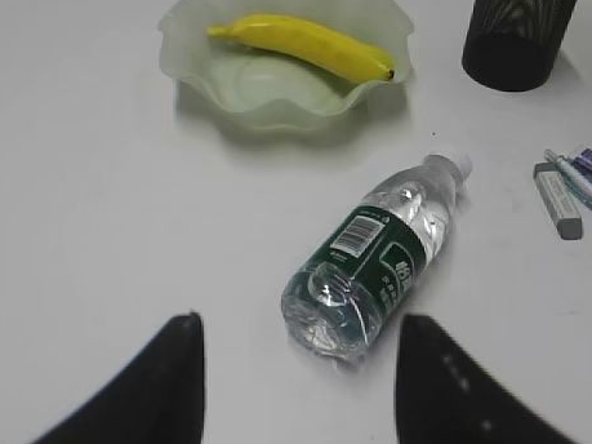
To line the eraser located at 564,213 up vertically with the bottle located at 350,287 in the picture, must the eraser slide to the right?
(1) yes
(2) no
2
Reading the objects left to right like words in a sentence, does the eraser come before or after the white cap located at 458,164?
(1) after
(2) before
1
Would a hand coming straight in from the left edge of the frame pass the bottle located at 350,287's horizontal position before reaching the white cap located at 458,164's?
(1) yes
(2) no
1
